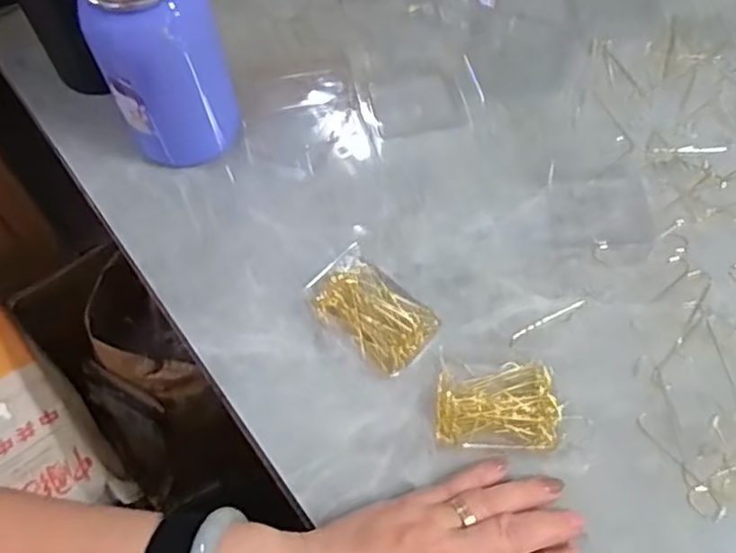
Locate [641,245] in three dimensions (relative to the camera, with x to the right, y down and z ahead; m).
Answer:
(0.179, -0.020, 0.431)

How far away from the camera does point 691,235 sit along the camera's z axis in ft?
1.427

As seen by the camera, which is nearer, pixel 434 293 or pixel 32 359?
pixel 434 293

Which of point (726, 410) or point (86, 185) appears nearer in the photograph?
point (726, 410)

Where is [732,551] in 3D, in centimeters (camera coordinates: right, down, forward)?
(19.0, 14.3, 34.3)

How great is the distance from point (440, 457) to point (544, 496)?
58 mm

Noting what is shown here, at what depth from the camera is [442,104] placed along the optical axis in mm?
497

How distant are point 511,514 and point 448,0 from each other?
0.416 meters

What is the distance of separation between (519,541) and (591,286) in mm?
172

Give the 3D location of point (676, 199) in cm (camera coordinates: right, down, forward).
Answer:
(21.0, -5.3, 45.1)

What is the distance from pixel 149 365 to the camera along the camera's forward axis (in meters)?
0.706

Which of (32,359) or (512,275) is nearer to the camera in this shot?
(512,275)

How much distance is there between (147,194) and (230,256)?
0.264 feet

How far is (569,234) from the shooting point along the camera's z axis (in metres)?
0.438

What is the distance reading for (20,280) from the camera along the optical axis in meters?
0.793

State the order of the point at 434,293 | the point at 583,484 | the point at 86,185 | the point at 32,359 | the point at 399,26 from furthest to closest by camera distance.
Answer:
the point at 32,359, the point at 399,26, the point at 86,185, the point at 434,293, the point at 583,484

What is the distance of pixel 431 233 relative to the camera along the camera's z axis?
43.6 cm

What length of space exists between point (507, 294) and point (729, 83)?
0.256 meters

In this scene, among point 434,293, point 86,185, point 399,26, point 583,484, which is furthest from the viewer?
point 399,26

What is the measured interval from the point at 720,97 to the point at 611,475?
0.996 ft

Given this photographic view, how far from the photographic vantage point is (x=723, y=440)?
14.50 inches

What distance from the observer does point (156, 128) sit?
0.437 m

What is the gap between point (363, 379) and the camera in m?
0.389
